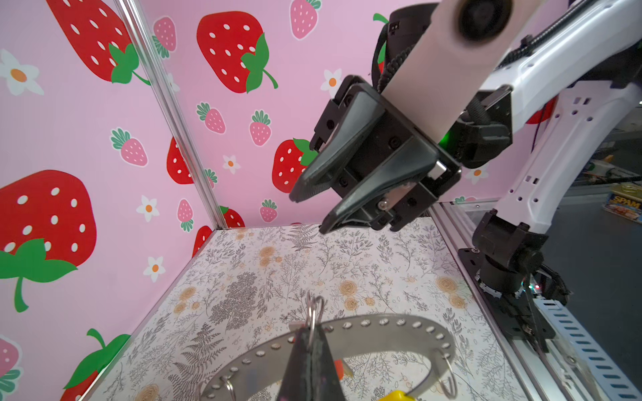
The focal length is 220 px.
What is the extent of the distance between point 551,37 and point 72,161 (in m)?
0.76

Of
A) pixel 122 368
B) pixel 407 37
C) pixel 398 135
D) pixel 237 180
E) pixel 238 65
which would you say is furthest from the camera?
pixel 237 180

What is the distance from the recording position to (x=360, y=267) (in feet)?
1.79

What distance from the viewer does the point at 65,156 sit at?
430 mm

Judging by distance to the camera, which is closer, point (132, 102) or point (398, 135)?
point (398, 135)

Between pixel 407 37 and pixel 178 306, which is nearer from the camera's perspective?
pixel 407 37

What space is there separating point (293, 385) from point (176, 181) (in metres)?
0.76

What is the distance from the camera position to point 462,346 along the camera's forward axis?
0.37m

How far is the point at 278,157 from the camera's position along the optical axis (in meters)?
0.70

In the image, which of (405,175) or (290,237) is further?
(290,237)

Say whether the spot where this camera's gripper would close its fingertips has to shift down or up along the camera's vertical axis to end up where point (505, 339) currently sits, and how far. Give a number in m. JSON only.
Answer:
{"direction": "down", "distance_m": 0.146}

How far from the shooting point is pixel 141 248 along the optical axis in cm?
56.4

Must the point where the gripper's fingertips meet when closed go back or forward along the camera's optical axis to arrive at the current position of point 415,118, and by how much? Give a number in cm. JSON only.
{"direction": "forward", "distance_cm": 5.6}

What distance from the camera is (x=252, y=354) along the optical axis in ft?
0.32

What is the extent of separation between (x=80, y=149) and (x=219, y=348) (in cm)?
47.0

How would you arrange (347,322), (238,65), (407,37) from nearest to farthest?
(347,322)
(407,37)
(238,65)

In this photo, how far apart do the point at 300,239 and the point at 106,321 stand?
0.47m

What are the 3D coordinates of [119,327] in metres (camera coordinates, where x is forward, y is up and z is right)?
(0.497, -0.241, -0.427)

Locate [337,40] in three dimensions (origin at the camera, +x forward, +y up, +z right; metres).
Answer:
(0.535, 0.380, 0.063)

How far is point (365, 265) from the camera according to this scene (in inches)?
21.50

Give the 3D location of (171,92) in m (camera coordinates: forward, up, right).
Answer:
(0.650, 0.322, -0.406)

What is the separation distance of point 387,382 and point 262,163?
23.76 inches

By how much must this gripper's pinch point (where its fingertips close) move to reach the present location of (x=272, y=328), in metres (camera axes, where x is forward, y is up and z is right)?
(0.360, -0.172, -0.079)

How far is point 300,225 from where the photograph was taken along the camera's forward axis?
73.6 centimetres

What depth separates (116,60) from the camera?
535 millimetres

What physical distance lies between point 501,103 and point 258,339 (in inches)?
19.60

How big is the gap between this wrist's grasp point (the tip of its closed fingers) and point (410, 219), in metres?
0.12
